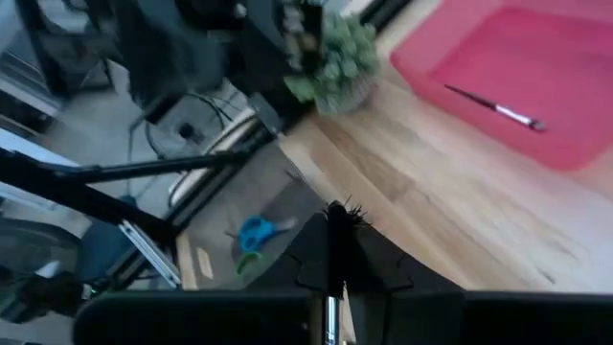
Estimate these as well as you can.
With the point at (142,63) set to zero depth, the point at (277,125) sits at 41.3 cm.
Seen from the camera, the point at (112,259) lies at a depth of 150.3 cm.
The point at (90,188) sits 52.7 cm from the camera.
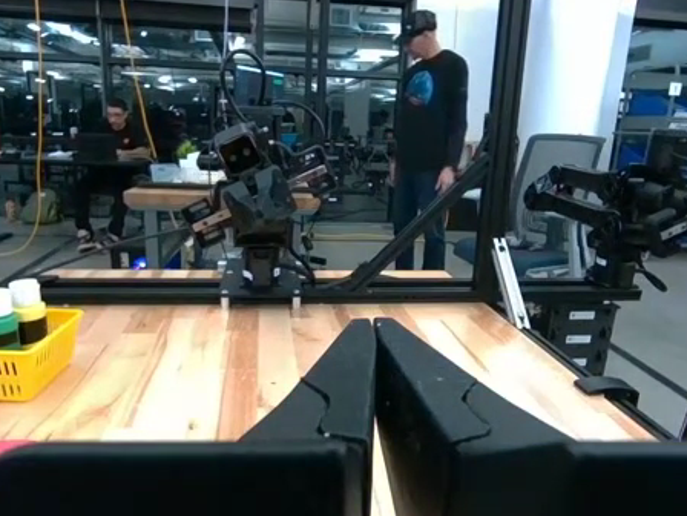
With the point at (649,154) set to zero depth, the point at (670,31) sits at 376.2 cm.
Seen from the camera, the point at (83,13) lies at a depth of 427.7 cm.
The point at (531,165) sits 270.0 cm from the camera.
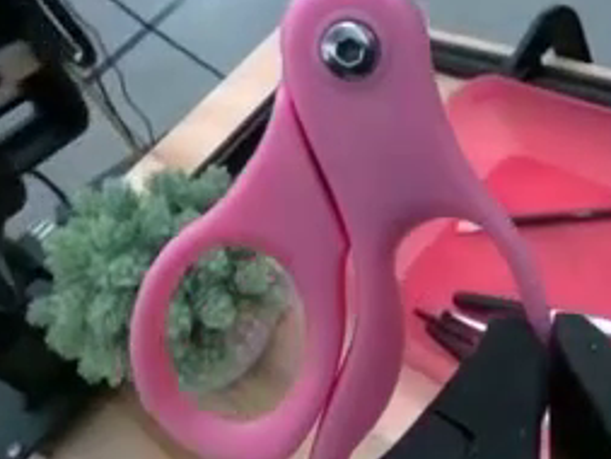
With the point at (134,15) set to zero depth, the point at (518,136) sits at -280.3 cm.
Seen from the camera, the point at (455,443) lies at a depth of 6.8 cm.
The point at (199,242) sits 10.6 cm from the camera.
